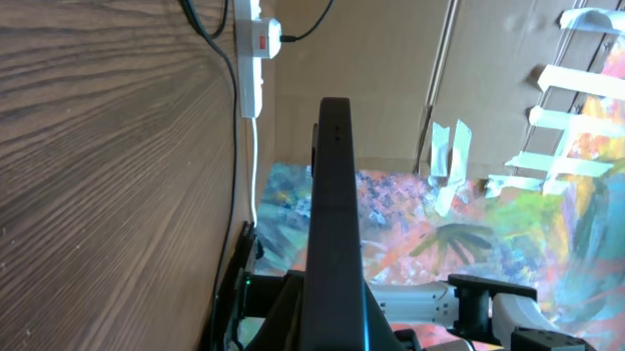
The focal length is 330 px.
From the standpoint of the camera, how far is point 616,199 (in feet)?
3.49

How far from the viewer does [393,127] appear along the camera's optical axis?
3.134 feet

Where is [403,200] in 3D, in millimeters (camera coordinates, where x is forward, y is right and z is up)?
(1089, 304, -84)

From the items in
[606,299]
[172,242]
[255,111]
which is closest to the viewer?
[172,242]

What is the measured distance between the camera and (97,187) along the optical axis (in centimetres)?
18.8

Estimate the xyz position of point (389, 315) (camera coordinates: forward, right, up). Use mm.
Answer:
(486, 115, -211)

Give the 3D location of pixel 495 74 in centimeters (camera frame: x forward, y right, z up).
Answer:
(88.1, 50.0, 27.7)

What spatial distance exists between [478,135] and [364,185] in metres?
0.37

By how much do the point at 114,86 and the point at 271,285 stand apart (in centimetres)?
36.0

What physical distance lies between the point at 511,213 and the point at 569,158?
244mm

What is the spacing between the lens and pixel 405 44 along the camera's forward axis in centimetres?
84.6

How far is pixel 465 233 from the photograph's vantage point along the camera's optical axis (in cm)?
115.3

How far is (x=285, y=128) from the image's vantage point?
0.96 metres

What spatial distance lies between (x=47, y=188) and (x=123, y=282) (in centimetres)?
9.8

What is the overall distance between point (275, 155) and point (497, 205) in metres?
0.76

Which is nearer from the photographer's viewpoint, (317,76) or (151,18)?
(151,18)

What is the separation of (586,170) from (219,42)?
3.844ft

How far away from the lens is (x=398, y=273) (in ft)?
4.10

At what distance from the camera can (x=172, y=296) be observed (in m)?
0.31

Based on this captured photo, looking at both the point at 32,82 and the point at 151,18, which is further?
the point at 151,18

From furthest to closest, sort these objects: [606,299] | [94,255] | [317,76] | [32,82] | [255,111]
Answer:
1. [606,299]
2. [317,76]
3. [255,111]
4. [94,255]
5. [32,82]

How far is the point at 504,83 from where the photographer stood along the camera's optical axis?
89.2cm

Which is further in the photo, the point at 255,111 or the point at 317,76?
the point at 317,76
